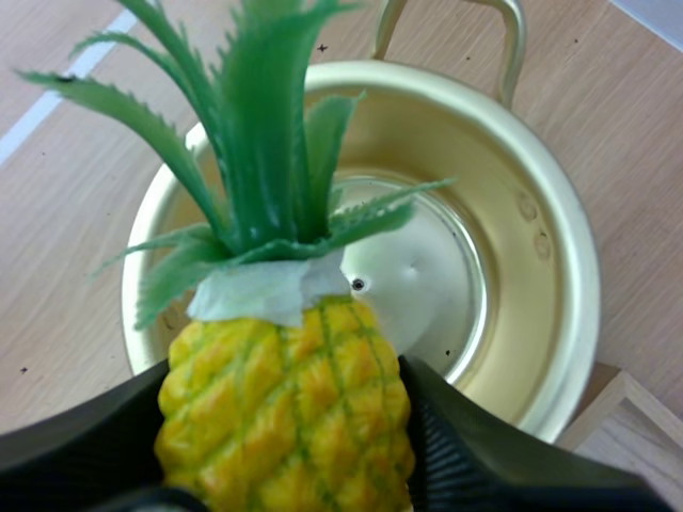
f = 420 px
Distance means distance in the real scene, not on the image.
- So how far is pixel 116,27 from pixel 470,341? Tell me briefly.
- approx 0.27 m
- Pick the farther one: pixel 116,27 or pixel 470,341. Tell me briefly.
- My answer is pixel 116,27.
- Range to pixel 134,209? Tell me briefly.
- Close to 0.23 m.
